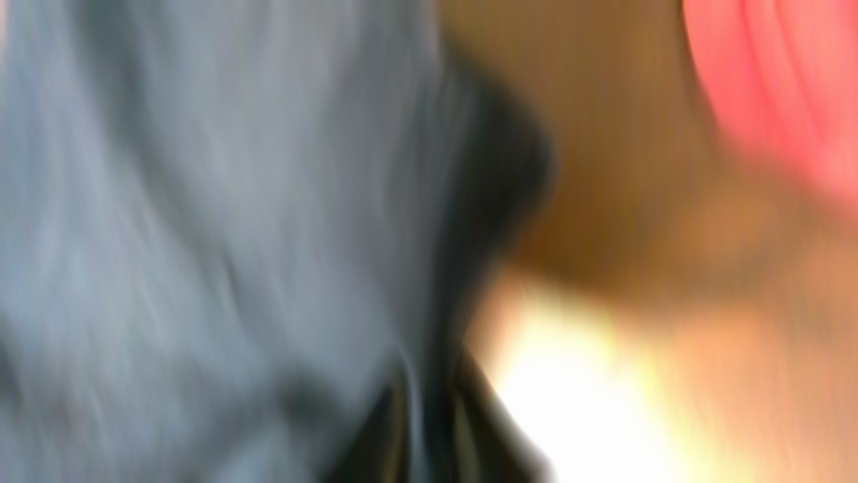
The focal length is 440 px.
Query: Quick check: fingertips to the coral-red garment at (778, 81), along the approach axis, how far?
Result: approximately 3.4 cm
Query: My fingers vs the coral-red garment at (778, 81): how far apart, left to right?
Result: right 8.1 cm
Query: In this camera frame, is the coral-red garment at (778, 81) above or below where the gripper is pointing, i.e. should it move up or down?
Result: up
